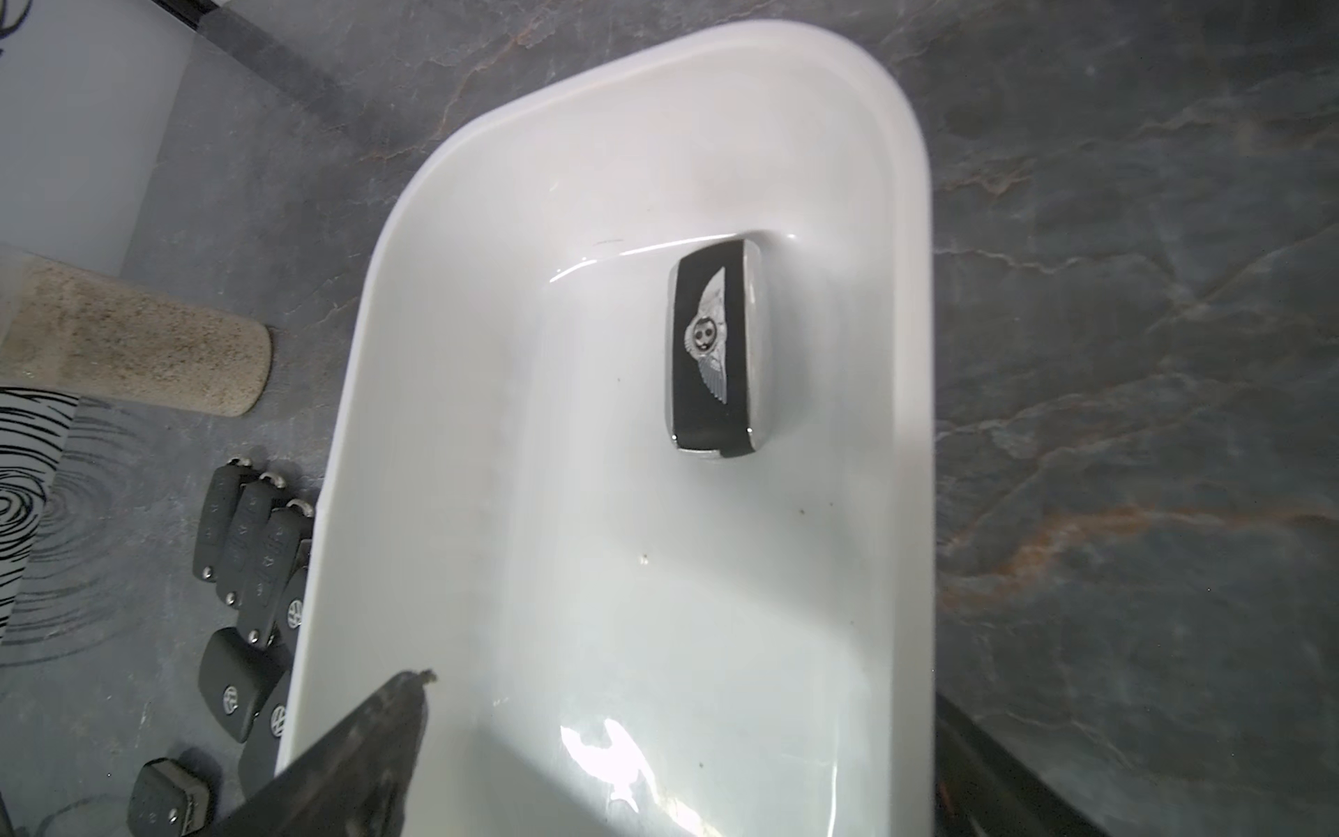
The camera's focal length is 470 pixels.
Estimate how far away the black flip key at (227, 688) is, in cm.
23.8
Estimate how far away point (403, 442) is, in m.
0.162
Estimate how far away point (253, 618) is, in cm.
24.1
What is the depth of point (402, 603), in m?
0.161
